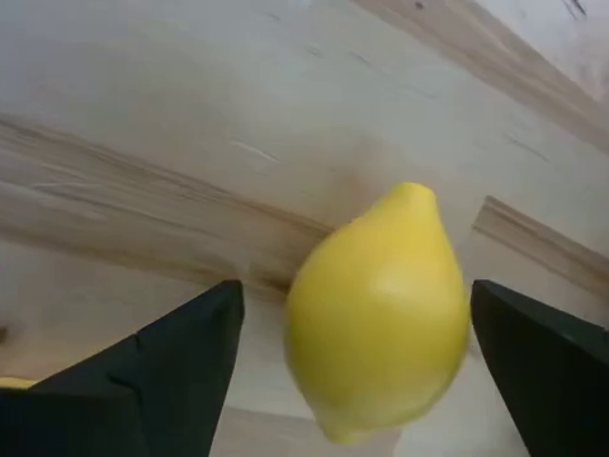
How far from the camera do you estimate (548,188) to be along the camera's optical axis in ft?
0.443

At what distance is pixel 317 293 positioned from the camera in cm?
9.5

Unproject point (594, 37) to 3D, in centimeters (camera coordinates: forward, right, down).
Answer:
(12.3, 9.2, -6.0)

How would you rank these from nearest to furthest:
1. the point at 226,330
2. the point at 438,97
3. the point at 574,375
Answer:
the point at 574,375, the point at 226,330, the point at 438,97

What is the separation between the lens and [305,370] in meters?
0.097

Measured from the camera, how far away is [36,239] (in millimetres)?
93

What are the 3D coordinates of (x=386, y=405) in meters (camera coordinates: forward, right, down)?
(0.092, 0.018, 0.040)

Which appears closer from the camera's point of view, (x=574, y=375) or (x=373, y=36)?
(x=574, y=375)

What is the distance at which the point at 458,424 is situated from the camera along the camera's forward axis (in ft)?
0.510

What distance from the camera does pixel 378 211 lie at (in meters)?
0.103

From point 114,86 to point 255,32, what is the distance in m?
0.033

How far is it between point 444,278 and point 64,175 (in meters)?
0.087

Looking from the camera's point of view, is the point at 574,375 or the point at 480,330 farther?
the point at 480,330

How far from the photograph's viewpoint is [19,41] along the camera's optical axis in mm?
82

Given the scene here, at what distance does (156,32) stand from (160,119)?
0.059ft

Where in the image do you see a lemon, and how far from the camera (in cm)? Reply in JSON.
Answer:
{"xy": [378, 311], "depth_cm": 8.9}

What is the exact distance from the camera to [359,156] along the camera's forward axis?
11.0 cm

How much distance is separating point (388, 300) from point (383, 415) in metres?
0.027
